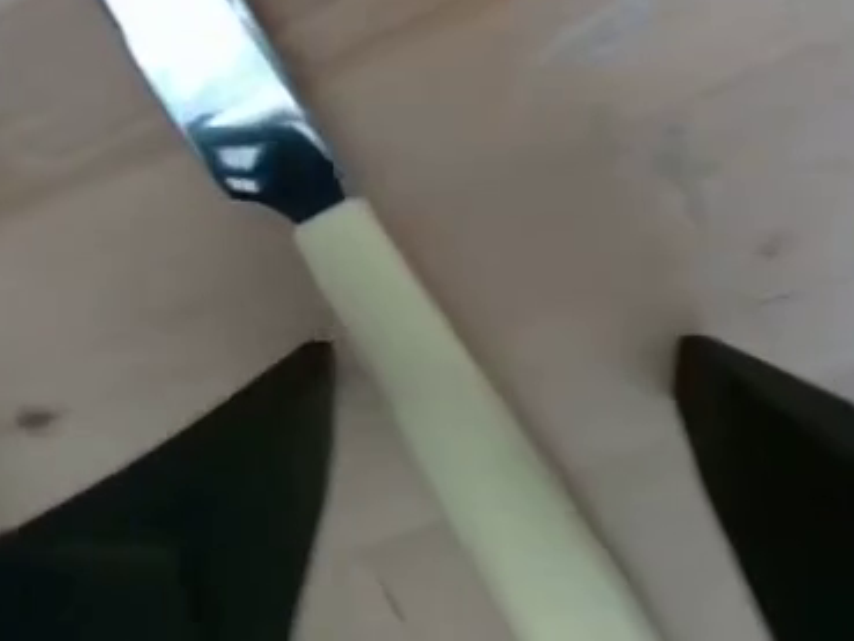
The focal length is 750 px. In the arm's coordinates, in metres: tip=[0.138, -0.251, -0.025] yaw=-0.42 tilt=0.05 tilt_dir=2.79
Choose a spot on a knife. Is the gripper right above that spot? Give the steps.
Knife: pixel (345, 271)
Going straight down, the gripper lands at: (501, 362)
Offset right in the picture ≈ -0.021 m
Offset up in the picture ≈ 0.017 m
Picture right, in the arm's axes = (cos(yaw), sin(yaw)) = (cos(-0.42), sin(-0.42)) = (0.913, -0.408)
Picture up, in the arm's axes = (-sin(yaw), cos(yaw)) = (0.408, 0.913)
Move = offset right · picture right + offset up · picture up = -0.021 · (0.913, -0.408) + 0.017 · (0.408, 0.913) = (-0.012, 0.024) m
New position = tip + move = (0.138, -0.251) + (-0.012, 0.024) = (0.126, -0.227) m
Length of the move = √((-0.012)² + 0.024²) = 0.027 m
Lined up (within 0.02 m)? 0.027 ≥ 0.02, so no
